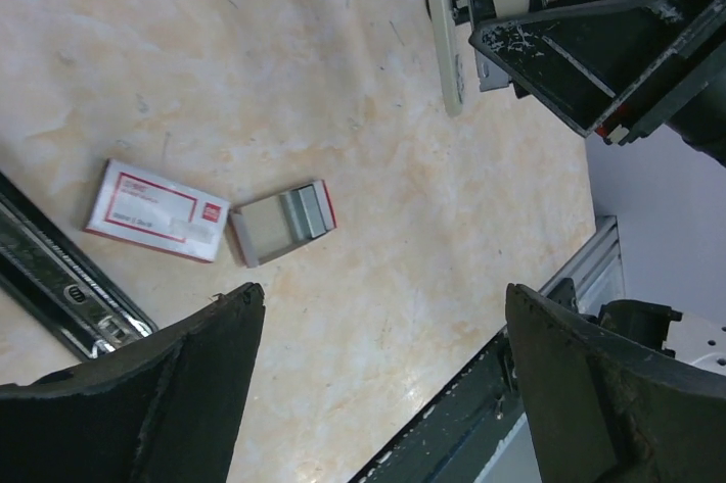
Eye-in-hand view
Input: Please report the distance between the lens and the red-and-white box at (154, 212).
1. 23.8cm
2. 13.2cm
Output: 1
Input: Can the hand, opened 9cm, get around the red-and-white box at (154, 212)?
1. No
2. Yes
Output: 2
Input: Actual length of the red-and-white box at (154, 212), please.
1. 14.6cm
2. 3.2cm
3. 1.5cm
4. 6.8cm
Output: 4
